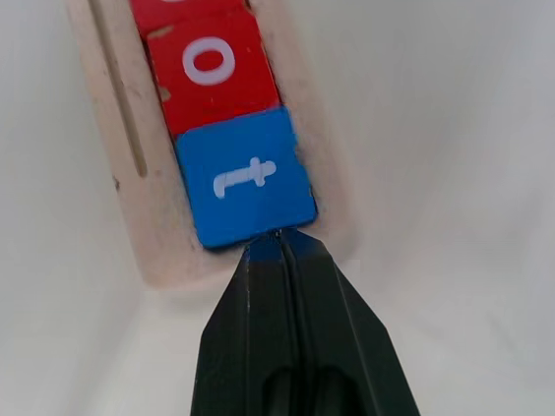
Is pixel (215, 29) more than 6 cm from where the picture was taken? Reply YES or NO. YES
Pixel (211, 252) and pixel (112, 9): distance, in centimetres? Round it. Number only. 8
What's the range from the camera to pixel (226, 167), in centimetres? Round it. Number only. 10
How far from the camera would you say pixel (301, 95) is, in centimetres? Round it. Number only. 11
Pixel (112, 9) is how far from the camera, in centimetres? Round it. Number only. 11
What's the spatial distance between pixel (155, 278) and pixel (215, 29), in centimetres? Round it. Number only. 7
I'd like the distance from the camera to pixel (505, 349). Answer in centimetres. Round it. Number only. 12
Depth of pixel (155, 278) from the viewer, in centimetres? Round it. Number only. 10
